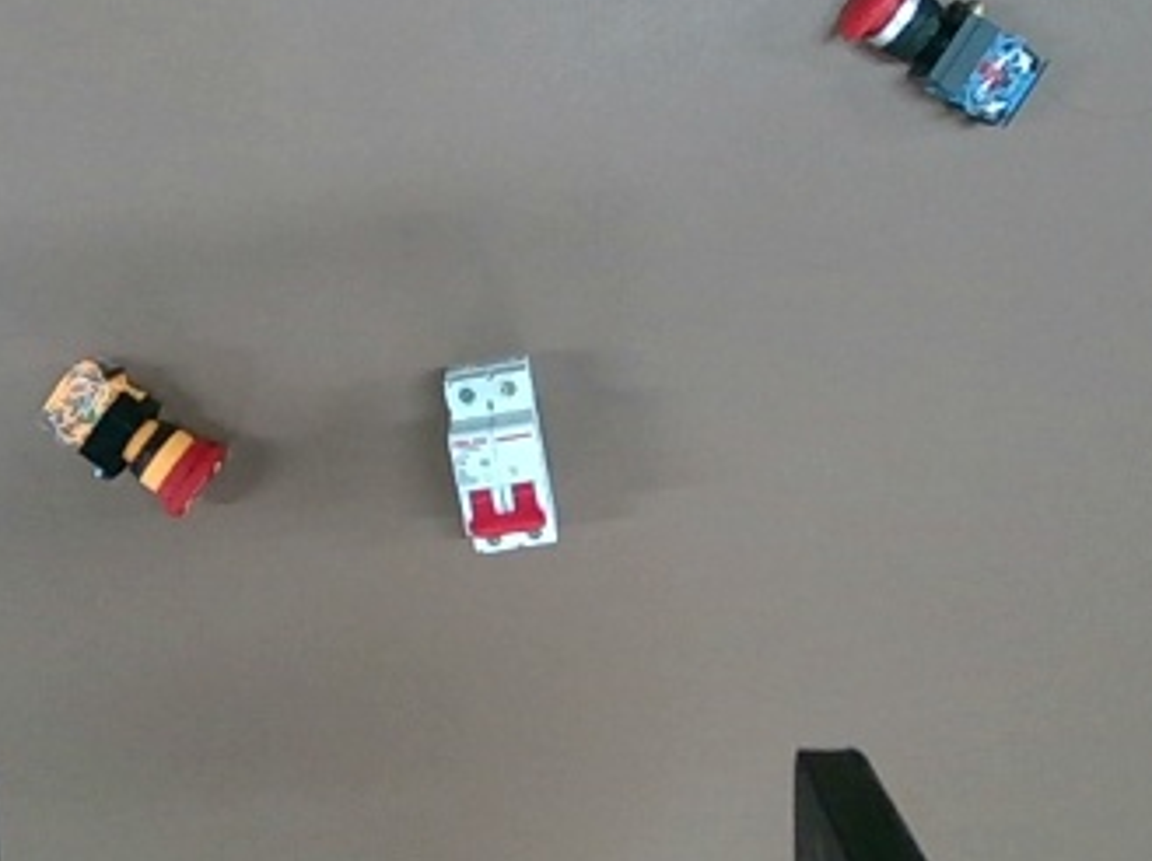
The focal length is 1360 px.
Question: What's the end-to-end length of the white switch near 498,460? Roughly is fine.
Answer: ~8 centimetres

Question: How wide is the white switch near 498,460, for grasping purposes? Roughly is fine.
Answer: ~4 centimetres

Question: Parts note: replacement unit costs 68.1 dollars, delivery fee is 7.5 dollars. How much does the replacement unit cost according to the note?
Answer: The replacement unit costs 68.1 dollars.

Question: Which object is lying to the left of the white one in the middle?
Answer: A red, yellow and black push-button piece is to the left of it.

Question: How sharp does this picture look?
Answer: Rather soft and slightly blurry

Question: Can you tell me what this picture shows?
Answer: It shows a white breaker-like switch with a red lever and two red-topped push-button parts spread out on a plain grey-brown surface, with a dark piece poking in at the bottom edge.

